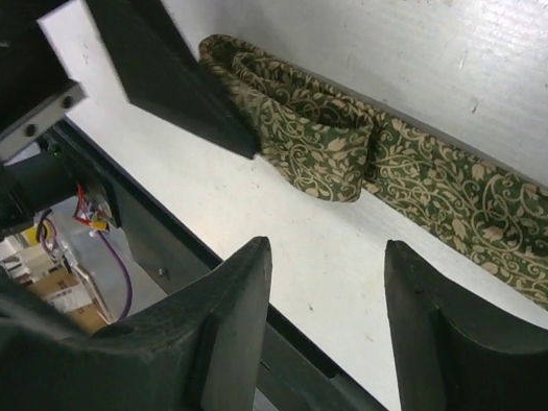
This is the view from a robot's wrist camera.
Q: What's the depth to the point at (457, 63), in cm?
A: It's roughly 14.1 centimeters from the lens.
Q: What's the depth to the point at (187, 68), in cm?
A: 17.9 centimeters from the camera.
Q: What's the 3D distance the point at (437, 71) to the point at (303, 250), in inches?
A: About 6.0 inches apart.
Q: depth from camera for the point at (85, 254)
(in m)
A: I'd say 0.877 meters.
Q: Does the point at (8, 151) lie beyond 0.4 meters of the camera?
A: no
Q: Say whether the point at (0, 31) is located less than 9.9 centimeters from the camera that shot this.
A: no
